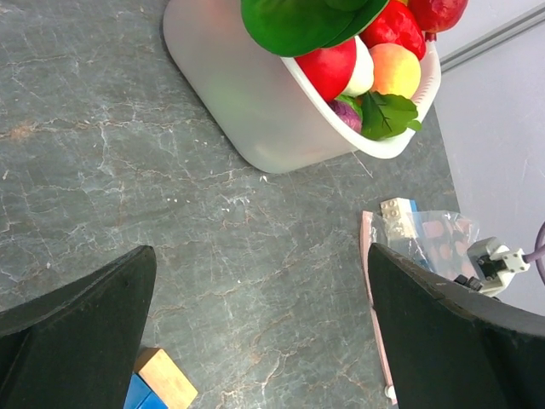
The surface at (43, 77) or the surface at (440, 145), which one's closer? Answer: The surface at (43, 77)
Tell me how far into the scene the surface at (231, 149) sits, measured from the camera. Answer: 412 mm
Kindly provide the distance between the surface at (352, 57) and the surface at (9, 123). Answer: 278 mm
How much distance separates the camera from the surface at (9, 123)? Answer: 270 mm
Is the surface at (265, 168) more than 800 mm from where the picture was taken? Answer: No
Straight-line distance, the surface at (440, 145) to the surface at (231, 149)? Answer: 620 mm
Let me know the depth of the surface at (352, 57). Answer: 318 mm
How far does the camera sit from the surface at (154, 115)? Answer: 357 mm
